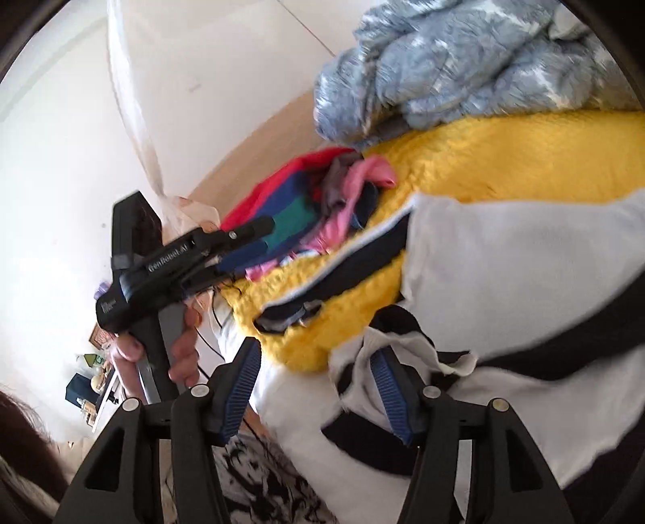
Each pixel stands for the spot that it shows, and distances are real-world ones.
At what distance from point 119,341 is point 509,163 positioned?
479 mm

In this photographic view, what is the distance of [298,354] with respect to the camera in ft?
0.98

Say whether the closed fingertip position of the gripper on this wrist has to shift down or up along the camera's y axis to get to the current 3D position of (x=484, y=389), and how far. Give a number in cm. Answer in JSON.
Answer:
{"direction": "down", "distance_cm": 4.0}

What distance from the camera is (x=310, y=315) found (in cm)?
32.4

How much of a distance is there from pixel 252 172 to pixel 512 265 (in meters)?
1.17

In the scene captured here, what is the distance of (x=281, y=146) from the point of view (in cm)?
113.5

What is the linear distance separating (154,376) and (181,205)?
0.69m

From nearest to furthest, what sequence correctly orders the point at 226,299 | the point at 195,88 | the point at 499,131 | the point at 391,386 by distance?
1. the point at 391,386
2. the point at 499,131
3. the point at 226,299
4. the point at 195,88

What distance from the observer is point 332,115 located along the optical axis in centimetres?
46.8

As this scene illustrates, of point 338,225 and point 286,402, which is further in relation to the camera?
point 338,225

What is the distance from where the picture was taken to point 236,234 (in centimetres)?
16.7

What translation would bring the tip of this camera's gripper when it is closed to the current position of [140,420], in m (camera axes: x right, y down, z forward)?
(-0.059, 0.010, -0.073)

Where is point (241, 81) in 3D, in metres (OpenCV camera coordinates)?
(-0.392, -1.045, 0.960)

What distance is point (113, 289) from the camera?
0.447ft

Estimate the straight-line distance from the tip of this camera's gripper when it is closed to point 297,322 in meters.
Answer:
0.21

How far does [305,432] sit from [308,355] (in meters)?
0.09

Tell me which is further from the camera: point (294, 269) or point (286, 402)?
point (294, 269)

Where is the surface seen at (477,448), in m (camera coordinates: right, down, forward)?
(0.054, 0.056, 0.054)

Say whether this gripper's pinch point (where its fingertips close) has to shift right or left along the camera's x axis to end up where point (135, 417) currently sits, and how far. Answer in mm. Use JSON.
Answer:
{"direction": "left", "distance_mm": 60}

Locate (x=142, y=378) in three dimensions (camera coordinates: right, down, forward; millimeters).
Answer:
(-131, 76, 143)

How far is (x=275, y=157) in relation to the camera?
3.727 feet

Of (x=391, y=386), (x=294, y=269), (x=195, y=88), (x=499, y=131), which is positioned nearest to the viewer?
(x=391, y=386)

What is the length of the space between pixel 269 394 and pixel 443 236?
307 millimetres

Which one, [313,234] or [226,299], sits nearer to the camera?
[313,234]

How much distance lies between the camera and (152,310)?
0.15 m

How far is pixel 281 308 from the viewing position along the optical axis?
386mm

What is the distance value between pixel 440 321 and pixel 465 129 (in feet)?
1.41
